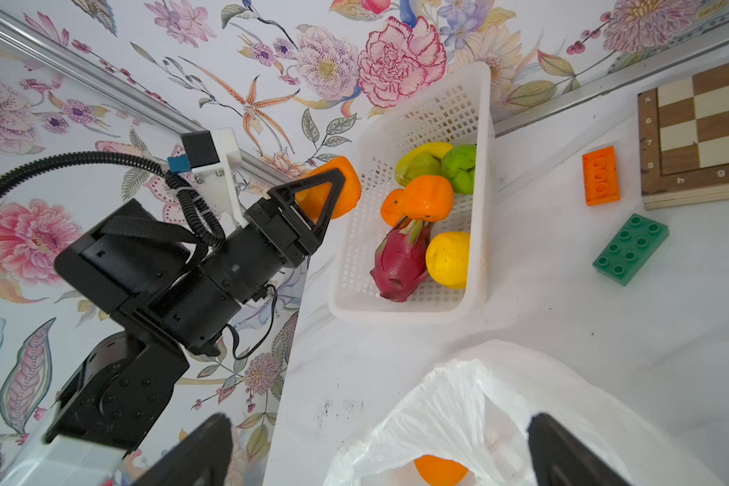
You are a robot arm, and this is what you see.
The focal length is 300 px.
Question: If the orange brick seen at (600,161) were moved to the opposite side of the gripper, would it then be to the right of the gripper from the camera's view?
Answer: no

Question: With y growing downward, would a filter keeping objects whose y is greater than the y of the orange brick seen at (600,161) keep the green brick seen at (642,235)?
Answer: yes

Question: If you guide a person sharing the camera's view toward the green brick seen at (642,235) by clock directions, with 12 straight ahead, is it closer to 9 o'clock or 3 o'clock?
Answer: 3 o'clock

